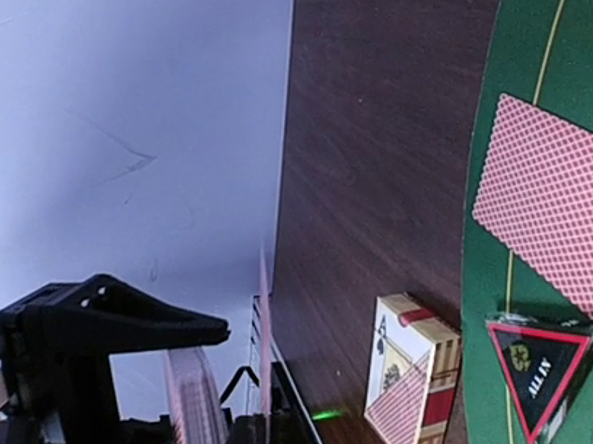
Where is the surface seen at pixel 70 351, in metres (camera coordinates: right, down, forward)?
(-0.095, 0.057, 0.192)

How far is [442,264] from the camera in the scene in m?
0.269

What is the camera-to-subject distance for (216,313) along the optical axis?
2.233ft

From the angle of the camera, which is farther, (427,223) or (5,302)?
(5,302)

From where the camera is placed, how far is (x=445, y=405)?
258mm

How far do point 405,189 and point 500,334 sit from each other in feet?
0.397

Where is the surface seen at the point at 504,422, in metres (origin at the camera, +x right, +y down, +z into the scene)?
(0.102, 0.099, 0.214)

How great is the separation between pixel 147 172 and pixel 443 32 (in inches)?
16.08

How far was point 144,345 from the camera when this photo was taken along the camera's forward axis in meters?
0.201

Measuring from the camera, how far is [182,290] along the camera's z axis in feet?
2.125

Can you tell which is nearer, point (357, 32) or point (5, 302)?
point (357, 32)

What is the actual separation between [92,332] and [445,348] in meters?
0.172

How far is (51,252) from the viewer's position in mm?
573

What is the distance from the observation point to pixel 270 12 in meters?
0.507

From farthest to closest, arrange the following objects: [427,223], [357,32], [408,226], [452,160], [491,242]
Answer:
[357,32], [408,226], [427,223], [452,160], [491,242]

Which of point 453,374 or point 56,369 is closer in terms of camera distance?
point 56,369

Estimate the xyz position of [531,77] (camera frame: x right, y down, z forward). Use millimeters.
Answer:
(101, -59, 188)

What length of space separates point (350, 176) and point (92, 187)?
0.332m

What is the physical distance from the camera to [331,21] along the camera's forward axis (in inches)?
15.08

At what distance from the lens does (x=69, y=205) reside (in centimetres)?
55.3

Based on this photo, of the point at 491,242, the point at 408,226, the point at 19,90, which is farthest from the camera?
the point at 19,90

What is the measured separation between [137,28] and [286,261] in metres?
0.303

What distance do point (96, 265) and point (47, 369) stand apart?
1.420 feet
